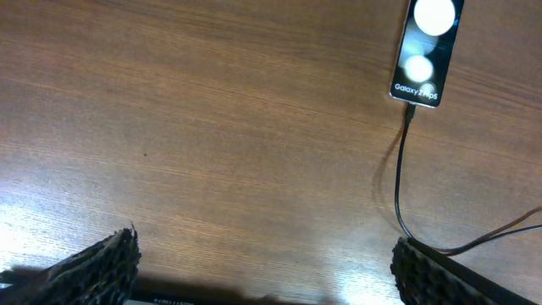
To aim at the phone at (434,15), where should the TCP go, across and up or down? 21 centimetres right, then 8 centimetres up
Project the fingertip-to-phone at (434,15) vector onto the approach axis: how long is it? Approx. 33 centimetres
